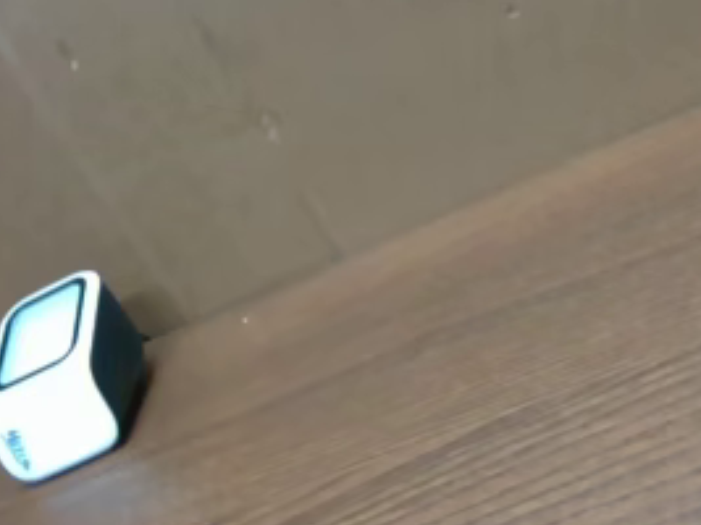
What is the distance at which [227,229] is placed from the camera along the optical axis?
677 millimetres

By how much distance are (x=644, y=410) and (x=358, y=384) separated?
0.613 feet

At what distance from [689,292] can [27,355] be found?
44.2 centimetres

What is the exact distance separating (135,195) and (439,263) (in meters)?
0.25

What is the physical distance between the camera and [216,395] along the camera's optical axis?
23.03 inches

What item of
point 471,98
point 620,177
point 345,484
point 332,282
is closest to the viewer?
point 345,484

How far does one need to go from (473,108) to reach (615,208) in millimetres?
137

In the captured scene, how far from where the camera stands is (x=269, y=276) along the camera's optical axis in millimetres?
692

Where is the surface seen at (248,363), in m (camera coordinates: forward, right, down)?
(0.601, -0.070, 0.070)

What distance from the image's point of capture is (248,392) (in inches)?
22.30

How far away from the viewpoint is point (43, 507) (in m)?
0.58

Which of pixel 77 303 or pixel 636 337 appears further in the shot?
pixel 77 303

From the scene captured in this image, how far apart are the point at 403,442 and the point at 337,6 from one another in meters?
0.31

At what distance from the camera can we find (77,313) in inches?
24.35

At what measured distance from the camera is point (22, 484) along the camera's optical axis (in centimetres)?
62.1

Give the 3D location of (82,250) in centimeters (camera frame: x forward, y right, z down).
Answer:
(70.3, -21.4, -1.0)

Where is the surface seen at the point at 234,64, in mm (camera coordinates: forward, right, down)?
(610, -81, -142)

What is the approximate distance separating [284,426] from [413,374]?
3.34 inches

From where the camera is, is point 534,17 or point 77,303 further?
point 77,303

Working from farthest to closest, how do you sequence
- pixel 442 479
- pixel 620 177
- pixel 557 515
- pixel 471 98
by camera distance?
pixel 471 98 > pixel 620 177 > pixel 442 479 > pixel 557 515

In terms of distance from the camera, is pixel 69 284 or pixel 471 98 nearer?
pixel 471 98

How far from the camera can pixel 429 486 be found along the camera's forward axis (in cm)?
39.6

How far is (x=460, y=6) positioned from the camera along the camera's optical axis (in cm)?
57.1
